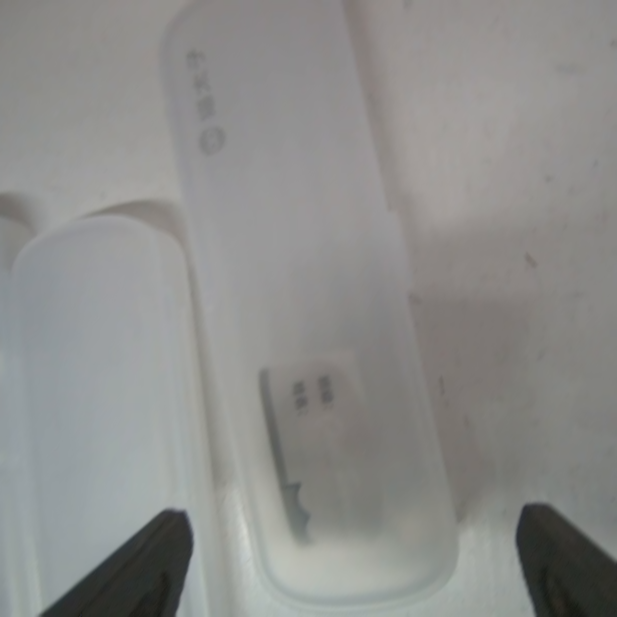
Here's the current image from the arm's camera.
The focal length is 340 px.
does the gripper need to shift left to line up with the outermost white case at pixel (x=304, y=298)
yes
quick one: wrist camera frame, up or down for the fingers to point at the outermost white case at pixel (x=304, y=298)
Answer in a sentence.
It's up.
